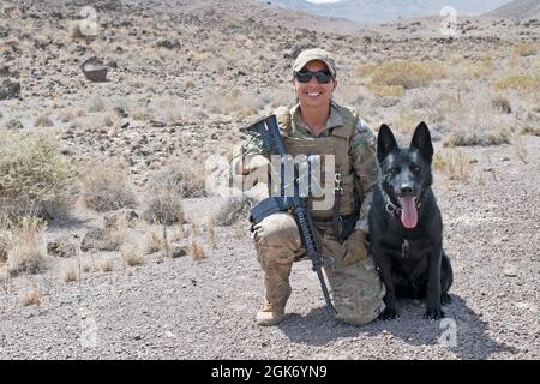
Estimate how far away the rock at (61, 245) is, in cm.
662.9
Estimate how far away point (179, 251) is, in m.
6.14
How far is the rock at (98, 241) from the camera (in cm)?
675.0
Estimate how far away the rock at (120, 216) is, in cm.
752.3
